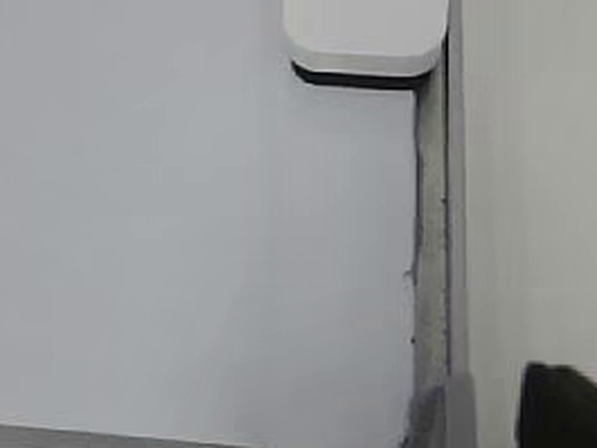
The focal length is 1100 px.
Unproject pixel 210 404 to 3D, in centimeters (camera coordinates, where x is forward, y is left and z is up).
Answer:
(34.2, 2.7, -5.6)

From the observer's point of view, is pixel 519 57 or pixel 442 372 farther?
pixel 519 57

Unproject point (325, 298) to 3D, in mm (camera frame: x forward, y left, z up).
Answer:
(363, -9, -24)

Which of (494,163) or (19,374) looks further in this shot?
(494,163)

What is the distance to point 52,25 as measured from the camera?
1.430 ft

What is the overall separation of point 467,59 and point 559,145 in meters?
0.05

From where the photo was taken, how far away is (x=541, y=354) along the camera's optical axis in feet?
1.18

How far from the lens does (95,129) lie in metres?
0.41

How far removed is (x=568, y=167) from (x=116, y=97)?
16.8cm

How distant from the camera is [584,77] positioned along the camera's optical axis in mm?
428

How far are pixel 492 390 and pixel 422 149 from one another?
0.302 ft

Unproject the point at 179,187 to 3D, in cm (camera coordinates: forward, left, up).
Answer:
(38.9, 4.2, 1.3)

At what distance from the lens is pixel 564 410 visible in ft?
0.36

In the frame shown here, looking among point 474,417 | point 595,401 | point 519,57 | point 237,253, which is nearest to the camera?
point 595,401

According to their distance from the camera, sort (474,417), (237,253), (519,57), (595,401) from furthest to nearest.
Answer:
(519,57)
(237,253)
(474,417)
(595,401)

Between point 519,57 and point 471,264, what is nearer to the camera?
point 471,264

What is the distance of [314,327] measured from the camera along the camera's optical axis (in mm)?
357

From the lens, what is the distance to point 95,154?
398 mm

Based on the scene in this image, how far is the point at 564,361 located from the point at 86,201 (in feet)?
0.56

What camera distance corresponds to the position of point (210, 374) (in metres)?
0.35

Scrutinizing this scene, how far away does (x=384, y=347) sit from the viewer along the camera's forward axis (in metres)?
0.35

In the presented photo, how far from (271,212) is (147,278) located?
0.05 meters

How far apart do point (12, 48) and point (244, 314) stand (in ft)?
0.50
